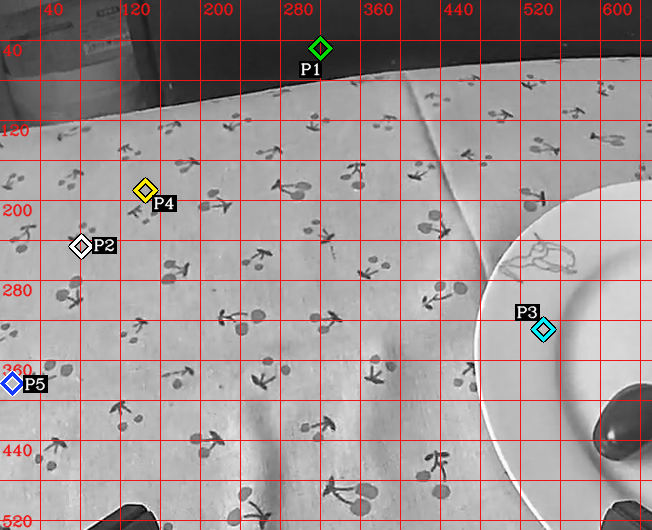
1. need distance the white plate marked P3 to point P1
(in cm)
22.0 cm.
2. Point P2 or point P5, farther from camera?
Point P2.
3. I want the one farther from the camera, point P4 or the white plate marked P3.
Point P4.
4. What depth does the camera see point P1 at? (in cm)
41.0 cm.
